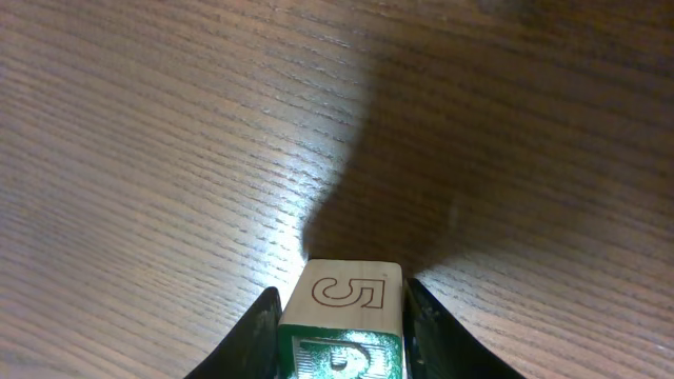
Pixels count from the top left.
1. How far is the cube at pixel (340,325) from me, looking through this camera, in millimetres? Leave out the unit.
77
2. lateral offset of the cube at pixel (340,325) from the gripper fingers, in millimetres?
2 right
